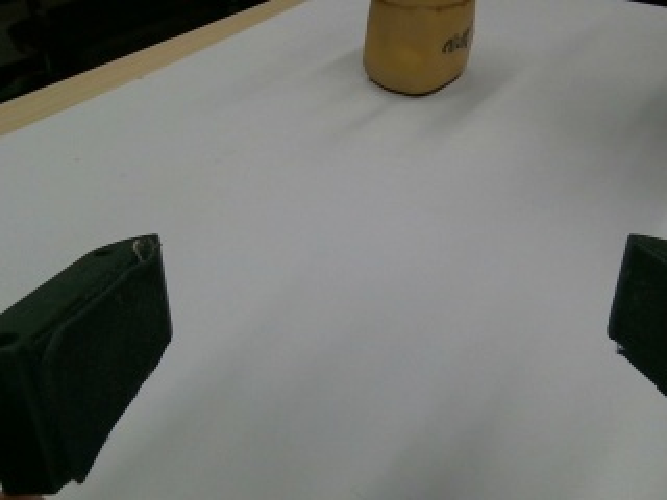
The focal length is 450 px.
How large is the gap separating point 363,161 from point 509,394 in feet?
0.531

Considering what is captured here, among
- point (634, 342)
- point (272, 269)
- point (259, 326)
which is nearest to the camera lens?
point (634, 342)

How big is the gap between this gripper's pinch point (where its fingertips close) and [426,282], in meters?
0.100

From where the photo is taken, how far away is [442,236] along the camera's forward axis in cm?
22.8

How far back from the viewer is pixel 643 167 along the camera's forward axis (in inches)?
10.11

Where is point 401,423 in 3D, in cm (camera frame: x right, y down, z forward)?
(2.5, 6.3, 16.3)

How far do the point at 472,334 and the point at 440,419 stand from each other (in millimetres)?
41

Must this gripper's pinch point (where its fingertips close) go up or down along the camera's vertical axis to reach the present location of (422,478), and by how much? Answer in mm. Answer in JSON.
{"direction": "down", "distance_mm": 69}

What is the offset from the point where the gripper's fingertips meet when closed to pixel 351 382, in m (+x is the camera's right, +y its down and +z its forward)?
(-0.009, 0.044, 0.063)

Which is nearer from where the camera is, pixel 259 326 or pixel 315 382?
pixel 315 382

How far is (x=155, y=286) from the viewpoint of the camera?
0.084m

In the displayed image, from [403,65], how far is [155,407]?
0.259 metres

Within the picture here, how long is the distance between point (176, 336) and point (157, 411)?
3.3cm

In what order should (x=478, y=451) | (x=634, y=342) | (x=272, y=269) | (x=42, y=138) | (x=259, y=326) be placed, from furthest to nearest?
(x=42, y=138) > (x=272, y=269) > (x=259, y=326) > (x=478, y=451) > (x=634, y=342)

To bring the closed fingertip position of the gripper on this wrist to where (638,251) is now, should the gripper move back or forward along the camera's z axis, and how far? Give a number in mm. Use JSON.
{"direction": "back", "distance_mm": 31}

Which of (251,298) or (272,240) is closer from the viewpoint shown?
(251,298)

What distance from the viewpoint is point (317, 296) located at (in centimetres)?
20.6

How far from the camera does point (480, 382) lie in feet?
0.564

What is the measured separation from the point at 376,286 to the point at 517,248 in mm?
74

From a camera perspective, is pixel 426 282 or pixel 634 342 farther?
pixel 426 282

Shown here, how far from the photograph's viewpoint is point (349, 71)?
36.1 cm

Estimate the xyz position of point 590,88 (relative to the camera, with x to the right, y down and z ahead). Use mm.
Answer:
(191, -120, 324)

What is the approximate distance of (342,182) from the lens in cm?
26.3

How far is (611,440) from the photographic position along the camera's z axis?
0.153 m

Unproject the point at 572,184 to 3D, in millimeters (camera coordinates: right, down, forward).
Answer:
(136, -37, 250)

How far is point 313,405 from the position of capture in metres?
0.171

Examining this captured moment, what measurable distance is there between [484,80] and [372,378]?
10.39 inches
